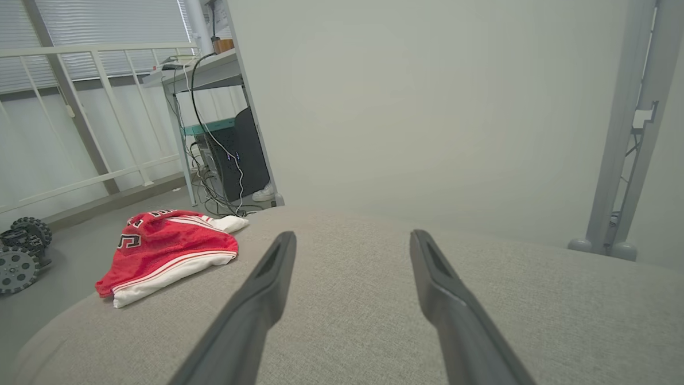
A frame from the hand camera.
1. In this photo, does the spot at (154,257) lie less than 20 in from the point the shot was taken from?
yes
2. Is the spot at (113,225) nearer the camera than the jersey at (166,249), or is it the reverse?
jersey at (166,249)
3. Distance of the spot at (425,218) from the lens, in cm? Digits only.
74.2
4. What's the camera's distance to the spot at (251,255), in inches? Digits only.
16.5
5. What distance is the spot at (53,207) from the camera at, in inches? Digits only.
75.4
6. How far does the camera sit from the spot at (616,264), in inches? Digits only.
11.8
